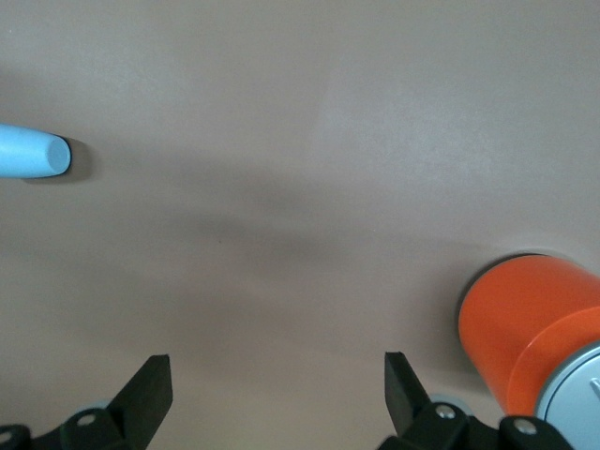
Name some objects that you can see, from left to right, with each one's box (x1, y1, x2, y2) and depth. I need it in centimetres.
1. light blue plastic object: [0, 124, 71, 178]; 48.2 cm
2. orange cylindrical container: [458, 255, 600, 415]; 35.2 cm
3. light blue plastic object: [535, 342, 600, 450]; 29.1 cm

